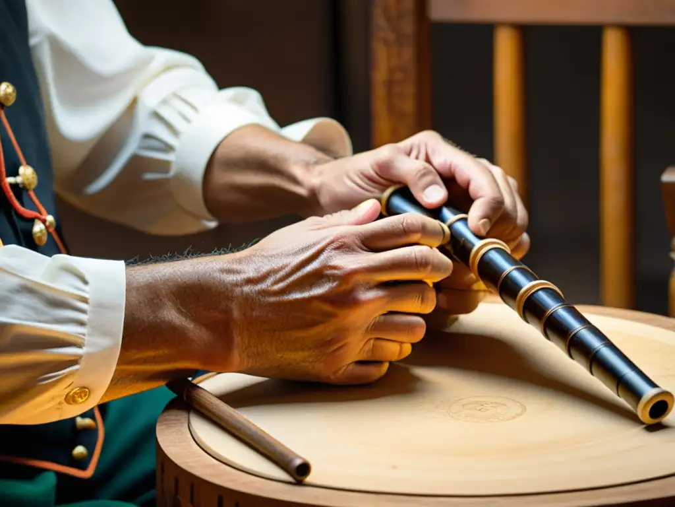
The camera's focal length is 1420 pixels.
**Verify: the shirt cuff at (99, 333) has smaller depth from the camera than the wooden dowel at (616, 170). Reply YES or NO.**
YES.

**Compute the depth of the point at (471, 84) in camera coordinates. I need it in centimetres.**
197.4 cm.

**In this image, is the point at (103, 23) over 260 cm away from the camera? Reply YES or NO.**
NO.

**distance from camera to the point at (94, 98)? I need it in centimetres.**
127.3 cm.

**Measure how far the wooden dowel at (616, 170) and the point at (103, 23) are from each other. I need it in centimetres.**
53.4 cm.

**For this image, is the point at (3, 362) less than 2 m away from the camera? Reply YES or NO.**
YES.

